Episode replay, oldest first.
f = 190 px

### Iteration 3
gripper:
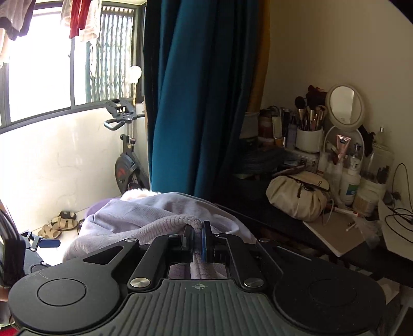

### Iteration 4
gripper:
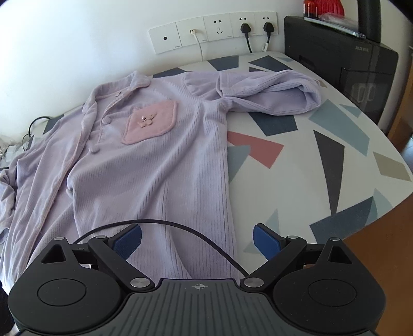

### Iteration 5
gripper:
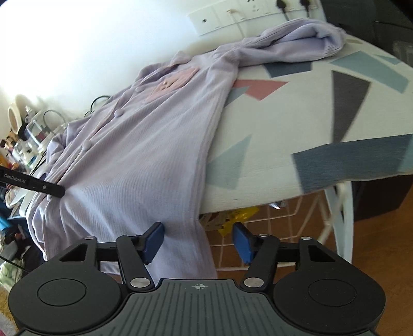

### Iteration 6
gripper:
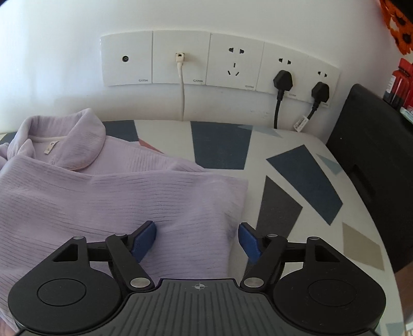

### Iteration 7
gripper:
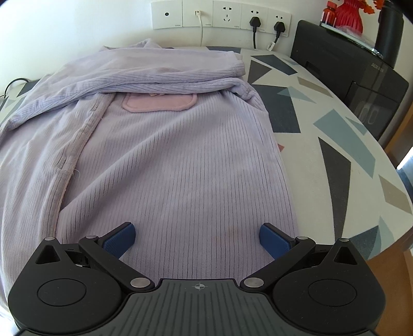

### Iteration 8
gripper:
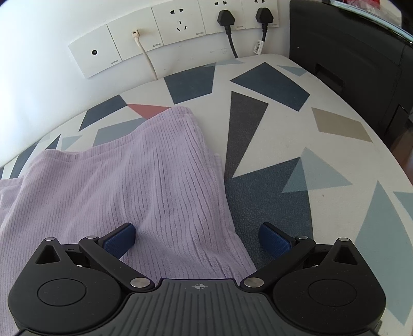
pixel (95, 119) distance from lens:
31.7 centimeters
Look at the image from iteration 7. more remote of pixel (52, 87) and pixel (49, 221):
pixel (52, 87)
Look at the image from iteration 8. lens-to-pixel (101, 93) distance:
34.1 centimeters
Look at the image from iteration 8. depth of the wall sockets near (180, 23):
27.0 centimeters
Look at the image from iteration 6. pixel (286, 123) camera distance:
34.0 centimeters
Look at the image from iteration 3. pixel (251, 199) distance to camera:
62.2 centimeters
